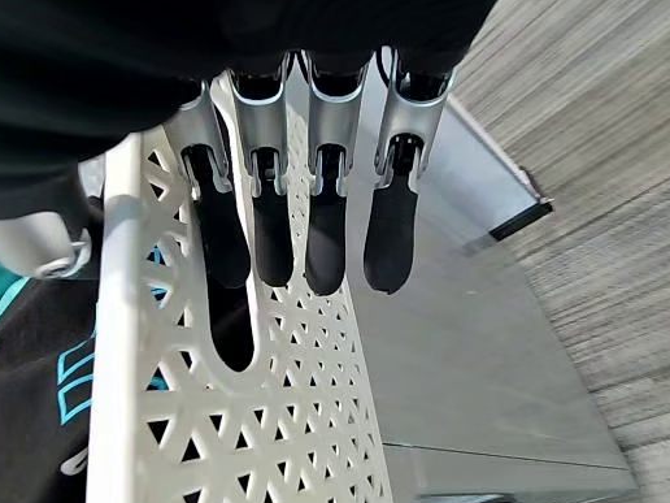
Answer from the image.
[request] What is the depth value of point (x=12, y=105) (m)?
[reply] 0.049 m
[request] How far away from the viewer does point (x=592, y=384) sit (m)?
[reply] 0.810 m
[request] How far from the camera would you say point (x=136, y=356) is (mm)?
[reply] 85 mm
